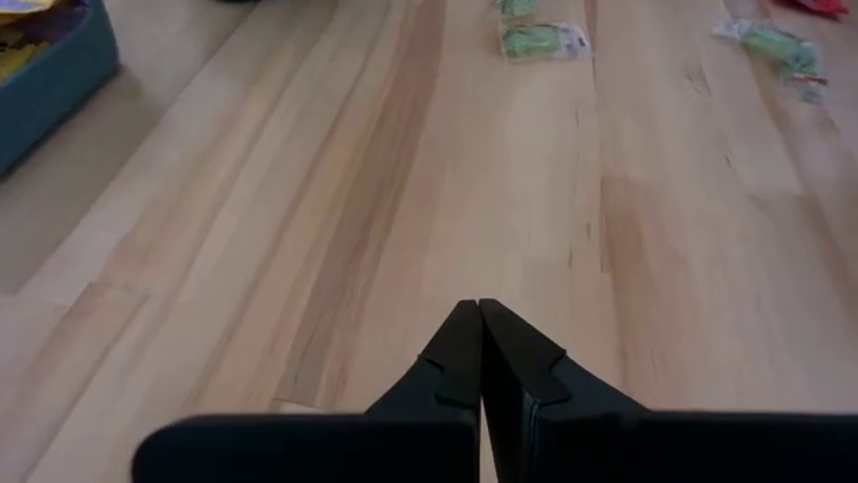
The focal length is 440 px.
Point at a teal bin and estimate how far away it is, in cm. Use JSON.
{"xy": [48, 87], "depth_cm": 21.3}
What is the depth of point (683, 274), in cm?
22.4
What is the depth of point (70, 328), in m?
0.171
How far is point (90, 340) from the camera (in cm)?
16.9
